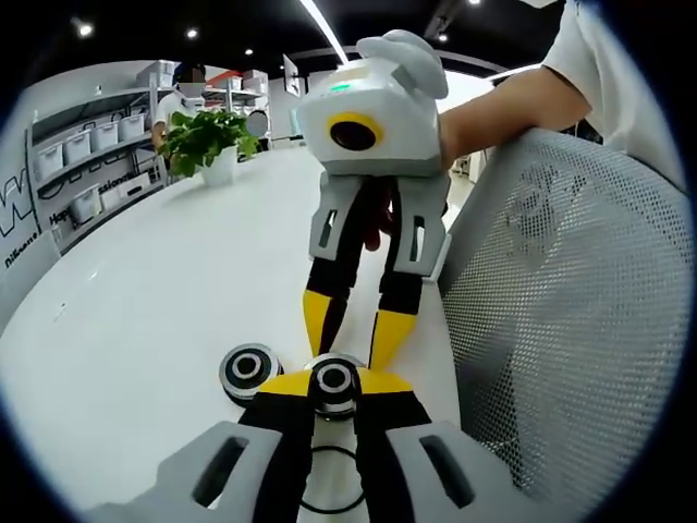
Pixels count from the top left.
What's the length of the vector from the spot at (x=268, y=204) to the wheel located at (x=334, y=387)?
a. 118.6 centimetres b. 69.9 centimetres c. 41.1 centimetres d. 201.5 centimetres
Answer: c
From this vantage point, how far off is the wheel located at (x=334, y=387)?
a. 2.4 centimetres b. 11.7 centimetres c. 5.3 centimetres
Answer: b
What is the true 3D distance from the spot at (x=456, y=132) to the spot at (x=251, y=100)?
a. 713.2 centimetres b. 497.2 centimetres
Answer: b
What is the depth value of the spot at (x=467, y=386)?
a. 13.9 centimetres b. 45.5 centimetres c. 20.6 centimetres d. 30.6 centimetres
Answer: a
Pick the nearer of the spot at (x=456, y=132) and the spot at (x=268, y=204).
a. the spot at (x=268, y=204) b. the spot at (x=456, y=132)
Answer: b
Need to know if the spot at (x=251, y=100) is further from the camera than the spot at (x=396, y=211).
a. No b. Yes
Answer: b
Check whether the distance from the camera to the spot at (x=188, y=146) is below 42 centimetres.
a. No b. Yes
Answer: a
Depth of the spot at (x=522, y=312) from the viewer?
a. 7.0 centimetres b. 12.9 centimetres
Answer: b
